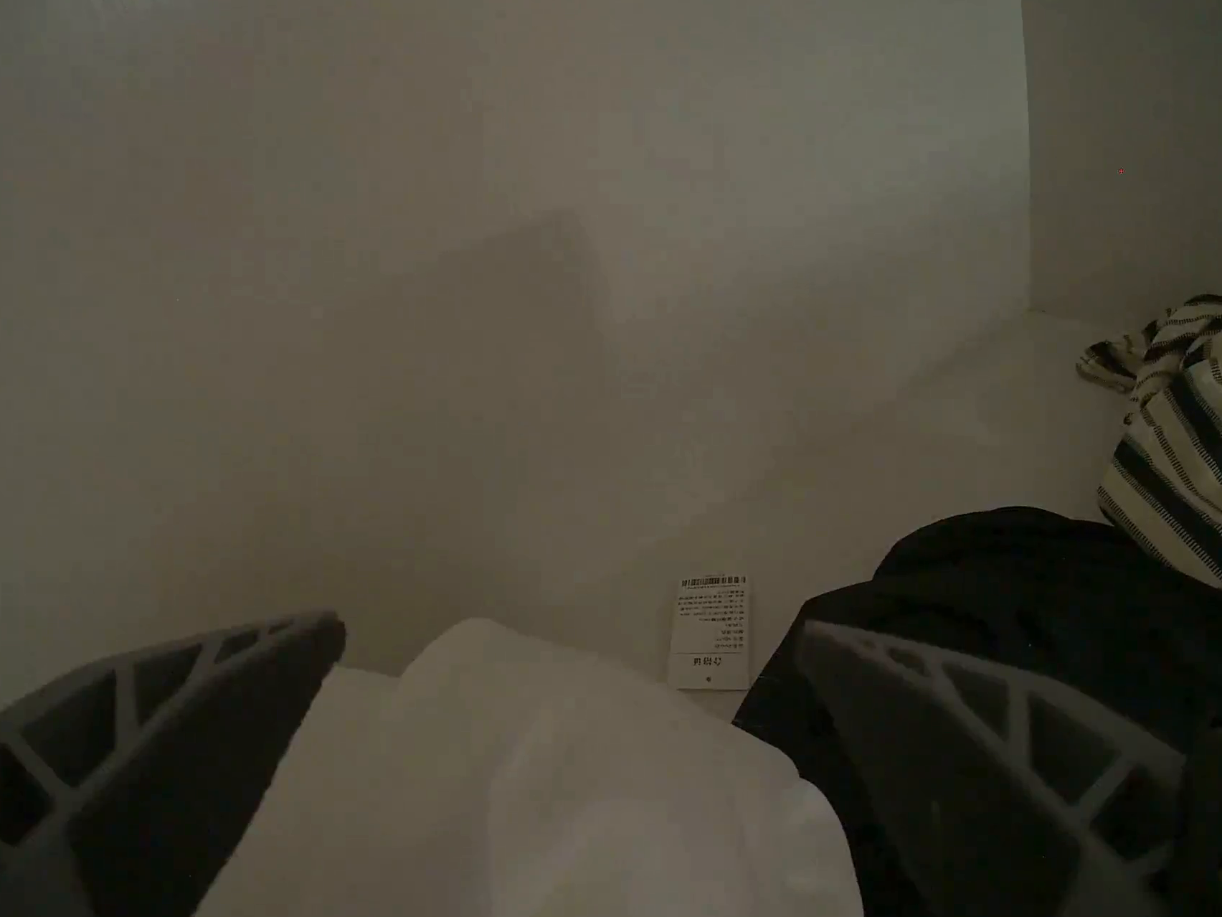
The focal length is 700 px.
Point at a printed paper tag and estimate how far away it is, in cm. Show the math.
Location: (712, 603)
Endpoints: (672, 632), (748, 632)
Size in pixels = 748 - 672 = 76 px
Physical size: about 5.0 cm
Distance from the camera = focal length * physical size / size in pixels = 700 * 5.0 / 76 = 46.1 cm
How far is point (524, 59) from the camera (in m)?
0.373
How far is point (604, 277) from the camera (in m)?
0.441
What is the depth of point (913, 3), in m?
0.487
